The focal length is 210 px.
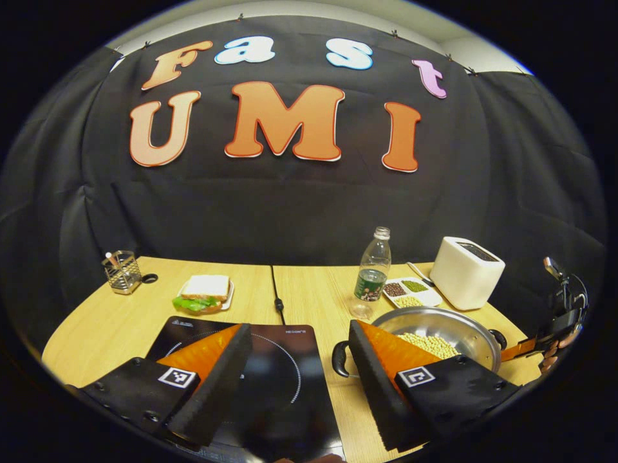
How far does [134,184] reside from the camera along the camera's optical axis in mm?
565

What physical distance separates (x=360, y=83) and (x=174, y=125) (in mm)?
706

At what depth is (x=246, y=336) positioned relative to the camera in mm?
124

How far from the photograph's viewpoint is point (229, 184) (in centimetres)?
62.6

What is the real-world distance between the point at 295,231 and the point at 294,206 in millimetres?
97

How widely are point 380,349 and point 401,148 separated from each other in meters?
0.780

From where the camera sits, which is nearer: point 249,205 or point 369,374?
point 369,374

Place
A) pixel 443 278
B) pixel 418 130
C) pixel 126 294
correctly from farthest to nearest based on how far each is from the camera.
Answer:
pixel 418 130 → pixel 443 278 → pixel 126 294

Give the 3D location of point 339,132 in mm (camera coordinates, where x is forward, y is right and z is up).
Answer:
(618, 109, 381)

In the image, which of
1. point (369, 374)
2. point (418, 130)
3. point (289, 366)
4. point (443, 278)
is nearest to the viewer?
point (369, 374)

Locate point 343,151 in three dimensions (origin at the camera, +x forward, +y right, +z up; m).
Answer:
(0.641, 0.120, 0.306)

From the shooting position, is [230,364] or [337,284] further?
[337,284]

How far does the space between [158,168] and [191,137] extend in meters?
0.180

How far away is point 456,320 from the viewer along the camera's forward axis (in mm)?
307

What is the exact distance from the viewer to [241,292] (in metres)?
0.485

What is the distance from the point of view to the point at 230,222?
672mm

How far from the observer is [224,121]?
553mm

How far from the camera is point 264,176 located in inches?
24.91

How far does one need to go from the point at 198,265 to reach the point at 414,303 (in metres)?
0.653

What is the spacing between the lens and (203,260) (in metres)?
0.713

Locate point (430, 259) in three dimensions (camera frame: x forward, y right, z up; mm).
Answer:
(858, 585, -149)

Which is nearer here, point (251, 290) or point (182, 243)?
point (251, 290)

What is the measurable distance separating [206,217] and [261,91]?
53.9 cm
